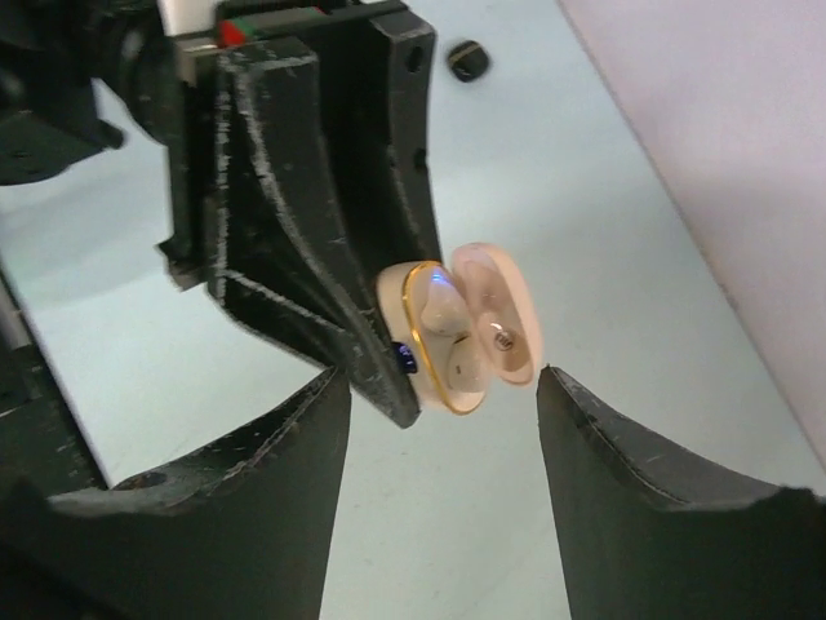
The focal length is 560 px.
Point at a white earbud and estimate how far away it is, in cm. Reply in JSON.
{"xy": [447, 319], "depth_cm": 17.2}
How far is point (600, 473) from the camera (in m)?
0.088
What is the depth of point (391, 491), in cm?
50.8
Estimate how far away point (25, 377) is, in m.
0.422
